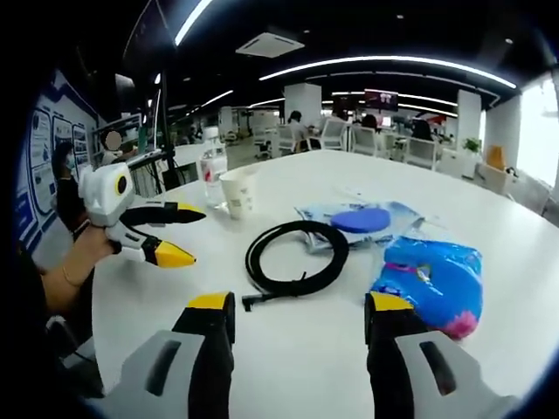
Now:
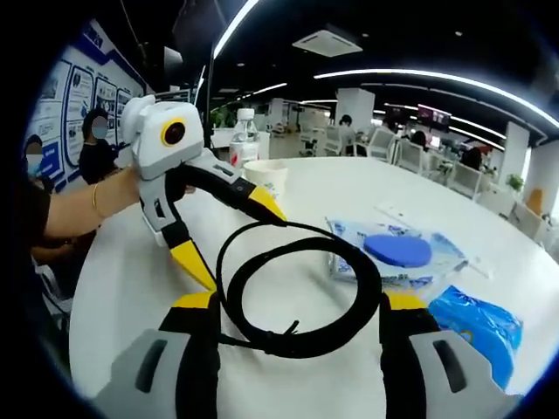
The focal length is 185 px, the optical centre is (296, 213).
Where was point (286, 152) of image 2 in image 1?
[242, 158]
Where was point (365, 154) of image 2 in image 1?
[319, 146]
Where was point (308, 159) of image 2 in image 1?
[271, 161]
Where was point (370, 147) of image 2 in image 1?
[323, 138]
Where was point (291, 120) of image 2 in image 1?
[241, 125]
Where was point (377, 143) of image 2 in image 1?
[329, 133]
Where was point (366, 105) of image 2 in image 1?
[314, 98]
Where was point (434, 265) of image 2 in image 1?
[394, 226]
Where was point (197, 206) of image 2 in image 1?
hidden
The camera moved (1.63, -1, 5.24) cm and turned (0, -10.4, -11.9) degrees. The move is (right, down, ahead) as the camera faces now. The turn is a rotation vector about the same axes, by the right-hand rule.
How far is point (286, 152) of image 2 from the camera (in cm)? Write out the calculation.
Same point in image 1: (242, 158)
Lens distortion: small
Without the rotation = (242, 158) rotated by (0, 10.4, 11.9) degrees = (289, 153)
Parallax in x = 289 - 286 = 3 px, too small to triangulate
Depth by eye ≈ 422.8 cm
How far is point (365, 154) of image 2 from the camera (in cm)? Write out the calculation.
Same point in image 1: (319, 146)
Lens distortion: too large to triangulate
Depth by eye ≈ 252.4 cm
